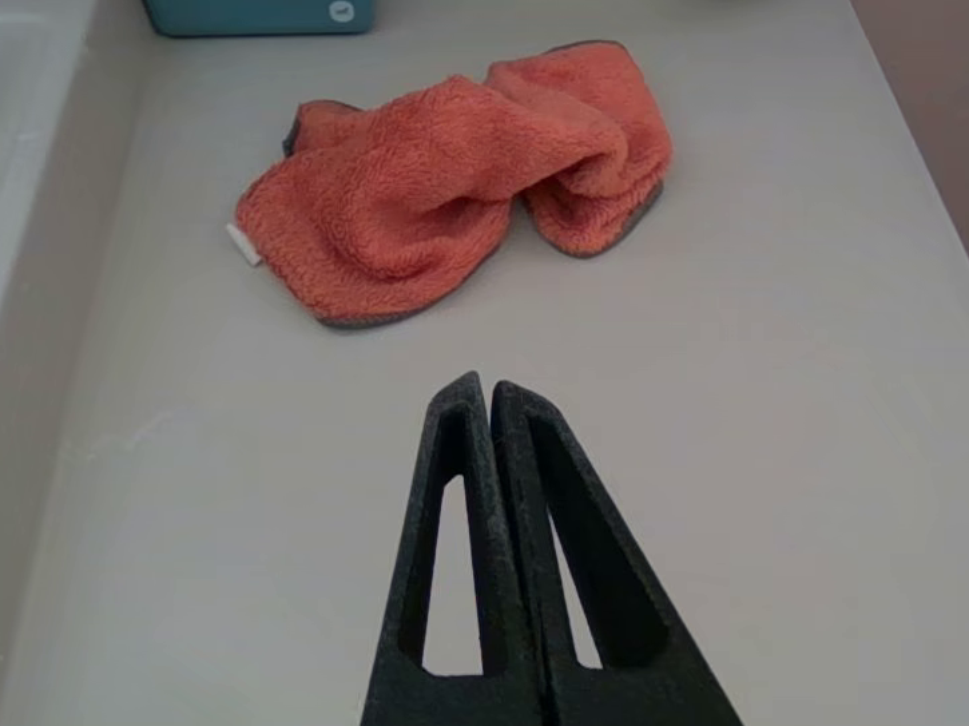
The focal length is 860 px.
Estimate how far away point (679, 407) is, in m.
0.33
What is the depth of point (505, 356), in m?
0.34
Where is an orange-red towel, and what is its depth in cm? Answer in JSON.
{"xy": [373, 217], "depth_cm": 32.7}
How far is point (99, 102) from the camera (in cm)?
35.9
